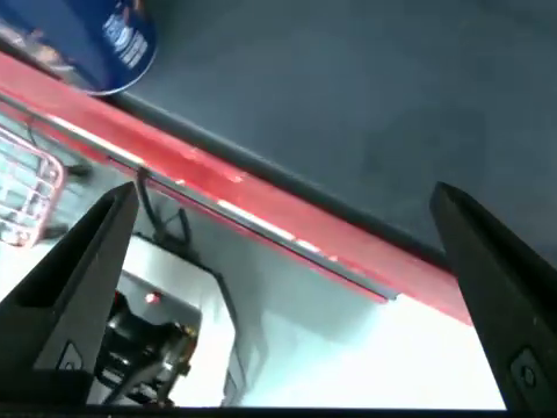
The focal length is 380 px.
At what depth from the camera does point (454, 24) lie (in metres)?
0.225

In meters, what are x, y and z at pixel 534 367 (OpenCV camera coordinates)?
(0.052, 0.032, 0.082)

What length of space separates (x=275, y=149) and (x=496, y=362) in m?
0.149

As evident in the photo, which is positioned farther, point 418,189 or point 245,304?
point 245,304

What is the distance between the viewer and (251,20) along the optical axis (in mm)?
224

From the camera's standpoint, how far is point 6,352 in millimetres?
66

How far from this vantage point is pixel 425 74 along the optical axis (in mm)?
222

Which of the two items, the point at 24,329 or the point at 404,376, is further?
the point at 404,376

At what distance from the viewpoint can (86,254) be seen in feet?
0.300

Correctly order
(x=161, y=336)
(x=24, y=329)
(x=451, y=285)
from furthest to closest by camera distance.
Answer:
(x=161, y=336), (x=451, y=285), (x=24, y=329)

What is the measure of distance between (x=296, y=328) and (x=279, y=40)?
94.3 cm

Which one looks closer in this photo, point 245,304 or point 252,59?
point 252,59

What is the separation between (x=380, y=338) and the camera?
1.069 metres

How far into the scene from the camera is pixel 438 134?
217 mm

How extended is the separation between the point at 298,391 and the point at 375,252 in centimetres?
98.0

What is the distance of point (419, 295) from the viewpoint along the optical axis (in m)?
0.224

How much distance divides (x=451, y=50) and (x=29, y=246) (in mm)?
1219

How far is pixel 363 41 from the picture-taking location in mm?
224

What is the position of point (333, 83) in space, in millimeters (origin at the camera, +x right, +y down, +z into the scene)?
(32, -71, 221)

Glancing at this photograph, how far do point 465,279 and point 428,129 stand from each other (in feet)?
0.419

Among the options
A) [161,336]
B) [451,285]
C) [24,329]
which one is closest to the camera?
[24,329]

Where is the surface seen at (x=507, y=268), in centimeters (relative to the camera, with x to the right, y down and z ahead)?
(5.4, 1.4, 9.4)

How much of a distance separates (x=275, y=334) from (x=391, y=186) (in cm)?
92.5
